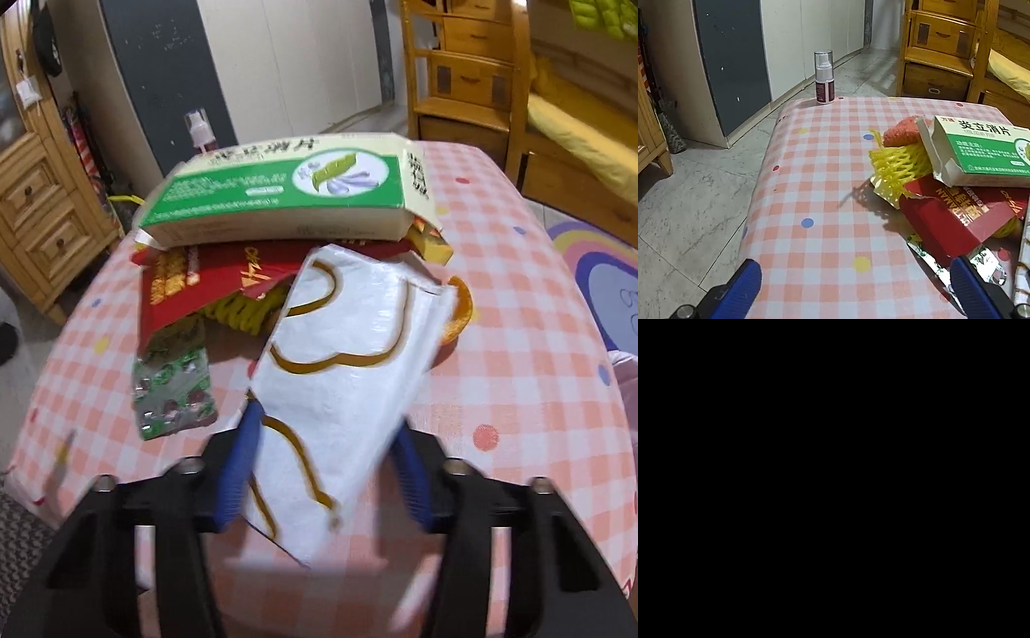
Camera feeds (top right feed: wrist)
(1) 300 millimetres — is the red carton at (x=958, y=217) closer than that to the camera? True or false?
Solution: True
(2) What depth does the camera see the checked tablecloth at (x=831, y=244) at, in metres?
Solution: 0.21
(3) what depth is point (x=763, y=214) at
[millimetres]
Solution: 244
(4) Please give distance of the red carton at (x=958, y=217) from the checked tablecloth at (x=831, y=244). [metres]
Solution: 0.11
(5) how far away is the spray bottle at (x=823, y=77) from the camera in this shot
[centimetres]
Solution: 40
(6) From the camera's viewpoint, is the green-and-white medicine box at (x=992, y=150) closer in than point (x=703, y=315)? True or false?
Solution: False
